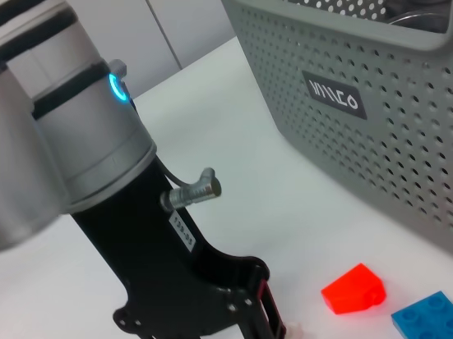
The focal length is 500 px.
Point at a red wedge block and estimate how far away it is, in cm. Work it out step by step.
Pixel: (353, 288)
Endpoints: (331, 310), (378, 277)
Size in the image = sqrt((378 - 331)**2 + (310 - 277)**2) = 57 px
Physical size ~ 3.4 cm
Depth = focal length * physical size / size in the image = 500 * 3.4 / 57 = 29.8 cm
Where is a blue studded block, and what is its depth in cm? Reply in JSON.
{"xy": [424, 326], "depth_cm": 26.5}
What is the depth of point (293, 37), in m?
0.293
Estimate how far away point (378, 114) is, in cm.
26.1
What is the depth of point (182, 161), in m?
0.503
